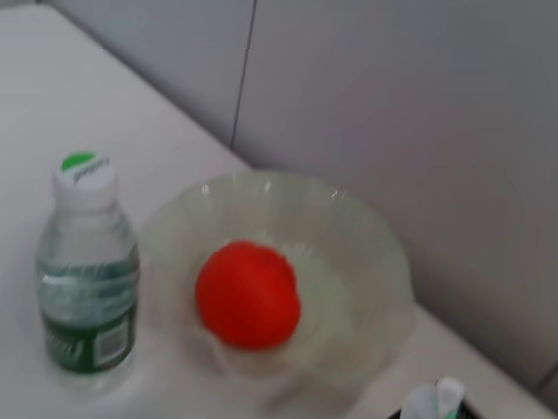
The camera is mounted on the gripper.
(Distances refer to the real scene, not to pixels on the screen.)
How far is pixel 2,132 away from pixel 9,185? Approximately 8.3 cm.
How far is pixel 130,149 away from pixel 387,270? Approximately 30.3 cm.
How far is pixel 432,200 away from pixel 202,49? Approximately 30.7 cm.
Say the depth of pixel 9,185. Approximately 51.9 cm.
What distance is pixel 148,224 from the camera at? Approximately 44.6 cm.
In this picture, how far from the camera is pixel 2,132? Approximately 57.1 cm.
